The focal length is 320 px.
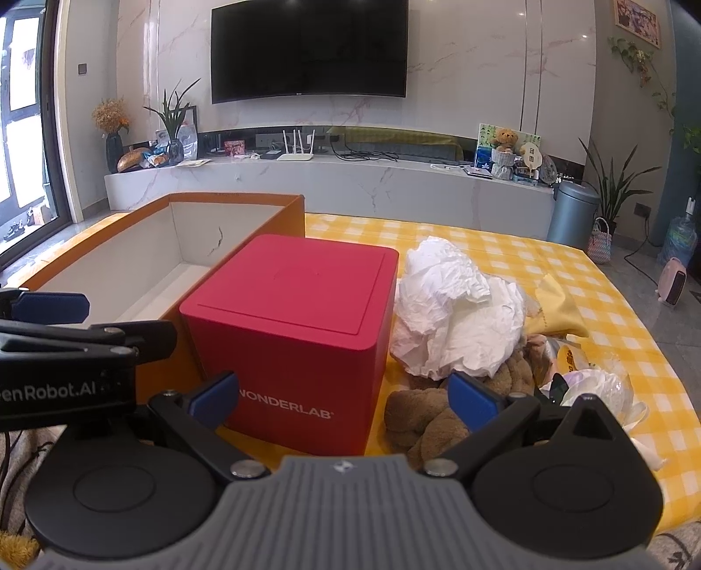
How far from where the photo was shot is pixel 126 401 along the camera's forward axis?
3.19 inches

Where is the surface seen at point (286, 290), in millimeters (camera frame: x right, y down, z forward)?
(-34, -2, 185)

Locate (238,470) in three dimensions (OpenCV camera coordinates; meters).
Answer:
(-0.021, 0.034, 0.055)

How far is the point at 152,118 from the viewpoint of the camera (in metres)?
1.816

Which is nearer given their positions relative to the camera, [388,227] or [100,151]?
[388,227]

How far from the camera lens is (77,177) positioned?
1.748 m

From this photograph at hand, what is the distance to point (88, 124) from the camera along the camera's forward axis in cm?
167.1

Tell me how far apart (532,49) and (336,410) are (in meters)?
2.018

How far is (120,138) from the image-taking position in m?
1.838

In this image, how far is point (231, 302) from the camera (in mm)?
174

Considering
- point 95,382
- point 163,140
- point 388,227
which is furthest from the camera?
point 163,140

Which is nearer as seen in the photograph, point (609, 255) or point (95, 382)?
point (95, 382)

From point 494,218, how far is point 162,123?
7.374 feet

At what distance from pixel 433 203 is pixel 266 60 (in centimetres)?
123.1

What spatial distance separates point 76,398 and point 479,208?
173.6 cm

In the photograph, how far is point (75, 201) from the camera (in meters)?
1.791

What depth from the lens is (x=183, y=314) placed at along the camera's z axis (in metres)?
0.166

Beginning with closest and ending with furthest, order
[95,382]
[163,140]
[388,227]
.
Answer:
1. [95,382]
2. [388,227]
3. [163,140]

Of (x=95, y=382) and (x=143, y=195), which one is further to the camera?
(x=143, y=195)

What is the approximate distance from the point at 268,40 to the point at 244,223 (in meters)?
1.685

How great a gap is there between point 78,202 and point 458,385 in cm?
279.8

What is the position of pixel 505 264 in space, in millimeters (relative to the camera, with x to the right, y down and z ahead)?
(245, -46, 464)

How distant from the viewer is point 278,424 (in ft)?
0.674
